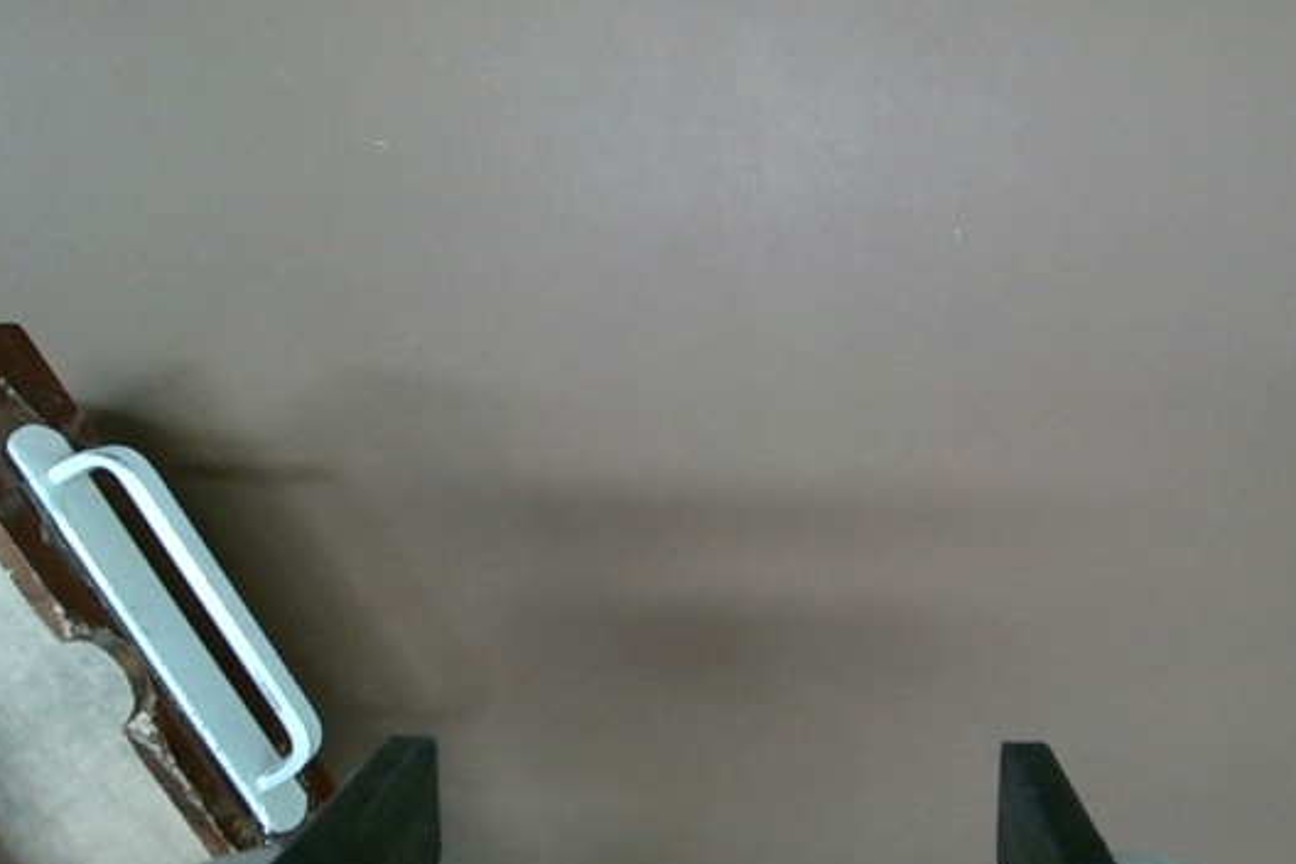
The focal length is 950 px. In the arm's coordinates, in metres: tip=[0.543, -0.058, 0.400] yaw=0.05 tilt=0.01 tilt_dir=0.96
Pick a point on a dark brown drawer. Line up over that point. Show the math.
Dark brown drawer: at (52, 614)
Where the gripper would land: (753, 383)
Gap right in the image ≈ -0.297 m
Gap up in the image ≈ -0.071 m
Image right, in the arm's axes = (cos(yaw), sin(yaw)) = (cos(0.05), sin(0.05)) = (0.999, 0.050)
Image up, in the arm's axes = (-sin(yaw), cos(yaw)) = (-0.050, 0.999)
Move = gap right × image right + gap up × image up = -0.297 × (0.999, 0.050) + (-0.071) × (-0.050, 0.999) = (-0.293, -0.086) m
New position = tip + move = (0.543, -0.058) + (-0.293, -0.086) = (0.250, -0.144) m
Length of the move = √((-0.293)² + (-0.086)²) = 0.305 m
Lined up before the move (within 0.02 m)? 0.305 ≥ 0.02, so no
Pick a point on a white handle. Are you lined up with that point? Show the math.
White handle: at (175, 624)
Where the gripper would land: (753, 383)
Gap right in the image ≈ -0.261 m
Gap up in the image ≈ -0.085 m
Image right, in the arm's axes = (cos(yaw), sin(yaw)) = (cos(0.05), sin(0.05)) = (0.999, 0.050)
Image up, in the arm's axes = (-sin(yaw), cos(yaw)) = (-0.050, 0.999)
Move = gap right × image right + gap up × image up = -0.261 × (0.999, 0.050) + (-0.085) × (-0.050, 0.999) = (-0.256, -0.098) m
New position = tip + move = (0.543, -0.058) + (-0.256, -0.098) = (0.287, -0.156) m
Length of the move = √((-0.256)² + (-0.098)²) = 0.274 m
Lined up (within 0.02 m)? 0.274 ≥ 0.02, so no
